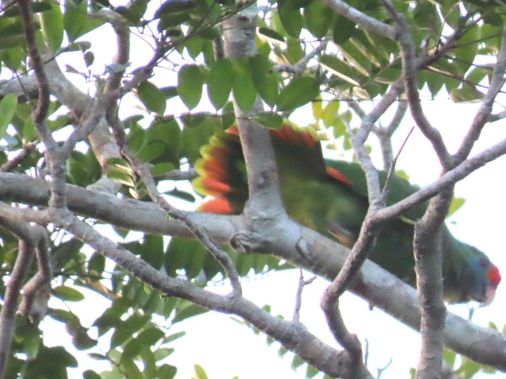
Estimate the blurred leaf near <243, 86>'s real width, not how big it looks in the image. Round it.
The span of the blurred leaf near <243, 86> from edge to edge is 2 cm.
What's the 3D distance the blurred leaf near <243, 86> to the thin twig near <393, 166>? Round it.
The 3D distance between the blurred leaf near <243, 86> and the thin twig near <393, 166> comes to 20 cm.
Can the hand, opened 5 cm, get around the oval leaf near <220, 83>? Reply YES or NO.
YES
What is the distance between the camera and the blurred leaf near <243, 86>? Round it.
Seen from the camera, the blurred leaf near <243, 86> lies at a depth of 90 cm.
